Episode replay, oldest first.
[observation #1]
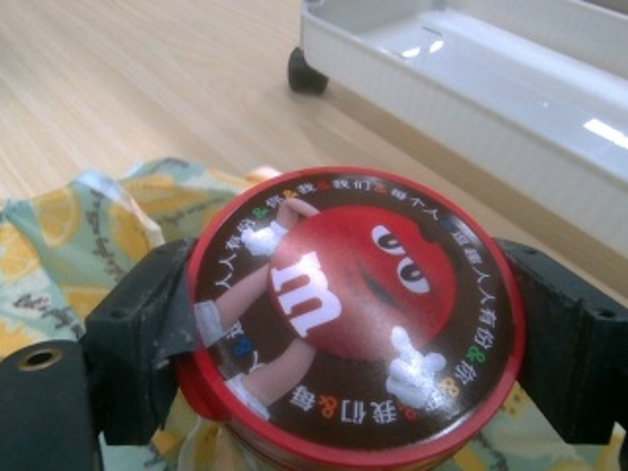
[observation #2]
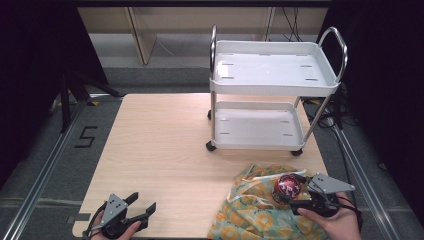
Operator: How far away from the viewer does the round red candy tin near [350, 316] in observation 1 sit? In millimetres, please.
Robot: 77 mm from the camera.
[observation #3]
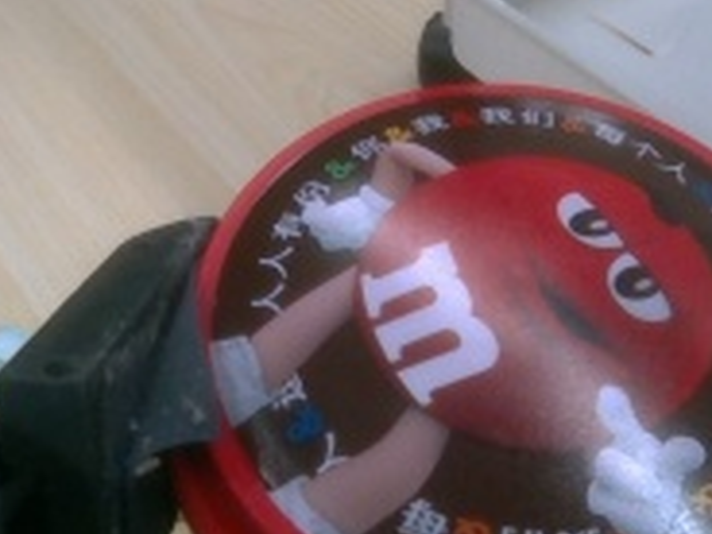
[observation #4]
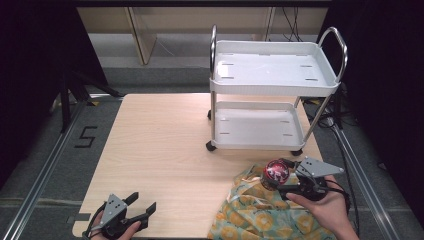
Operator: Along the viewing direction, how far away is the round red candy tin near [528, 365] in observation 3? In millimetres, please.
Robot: Its depth is about 78 mm.
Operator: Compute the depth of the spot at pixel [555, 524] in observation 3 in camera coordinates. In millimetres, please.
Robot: 70 mm.
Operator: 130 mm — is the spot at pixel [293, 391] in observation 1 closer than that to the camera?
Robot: Yes
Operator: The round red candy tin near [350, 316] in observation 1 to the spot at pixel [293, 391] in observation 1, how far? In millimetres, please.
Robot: I get 17 mm.
